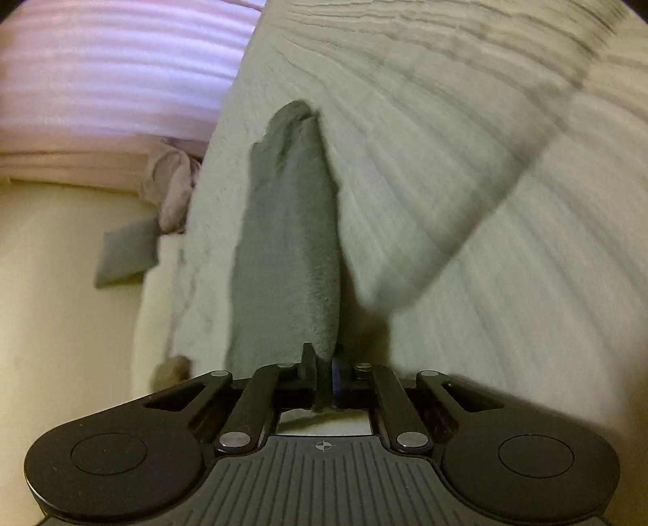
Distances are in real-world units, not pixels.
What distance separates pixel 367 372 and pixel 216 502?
0.067m

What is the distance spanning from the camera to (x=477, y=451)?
50mm

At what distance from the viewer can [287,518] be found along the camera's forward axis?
0.123 ft

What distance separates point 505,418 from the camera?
0.197 ft

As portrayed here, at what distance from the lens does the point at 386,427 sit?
0.204 feet

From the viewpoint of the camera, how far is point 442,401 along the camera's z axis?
0.071m

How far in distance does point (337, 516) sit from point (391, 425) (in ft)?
0.092

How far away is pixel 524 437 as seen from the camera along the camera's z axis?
51mm

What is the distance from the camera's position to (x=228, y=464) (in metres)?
0.049

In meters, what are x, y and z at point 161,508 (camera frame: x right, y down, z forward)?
(-0.028, 0.040, 0.034)

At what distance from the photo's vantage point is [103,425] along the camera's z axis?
51 mm

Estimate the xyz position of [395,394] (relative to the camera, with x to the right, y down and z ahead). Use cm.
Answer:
(1.9, 3.2, 7.7)

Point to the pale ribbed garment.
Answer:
(466,182)

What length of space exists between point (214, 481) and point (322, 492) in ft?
0.067
